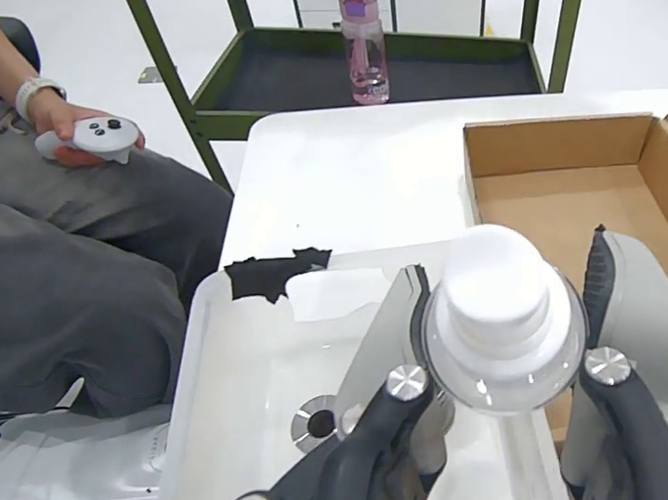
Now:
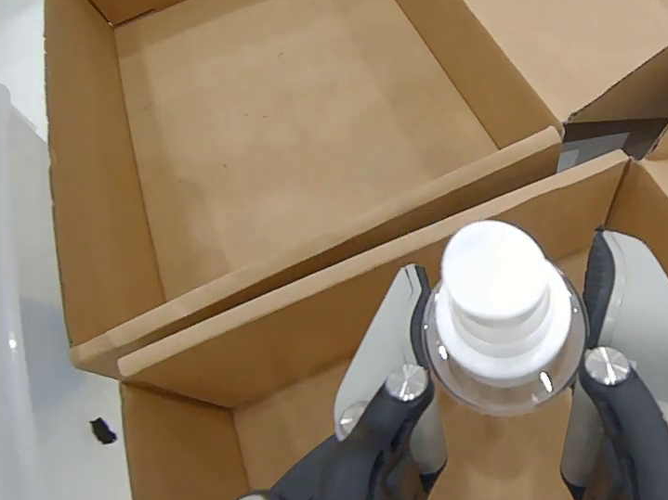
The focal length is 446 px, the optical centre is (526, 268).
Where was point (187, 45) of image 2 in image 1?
[522, 209]
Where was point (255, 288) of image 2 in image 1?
hidden
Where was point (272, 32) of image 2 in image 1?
[582, 218]
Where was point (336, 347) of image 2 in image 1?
hidden
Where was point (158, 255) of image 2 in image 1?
hidden
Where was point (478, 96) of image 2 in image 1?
out of view
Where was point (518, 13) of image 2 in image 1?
out of view
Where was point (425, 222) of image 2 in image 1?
out of view
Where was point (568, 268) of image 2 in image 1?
out of view
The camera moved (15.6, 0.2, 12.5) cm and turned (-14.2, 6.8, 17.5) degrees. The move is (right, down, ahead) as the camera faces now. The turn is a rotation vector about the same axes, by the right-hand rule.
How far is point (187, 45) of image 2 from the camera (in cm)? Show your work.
Match in image 1: (522, 209)
Lens distortion: too large to triangulate
Depth by eye: about 31.4 cm
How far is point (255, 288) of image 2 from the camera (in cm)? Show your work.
Match in image 1: hidden, so can't triangulate
Depth by eye: about 16.8 cm
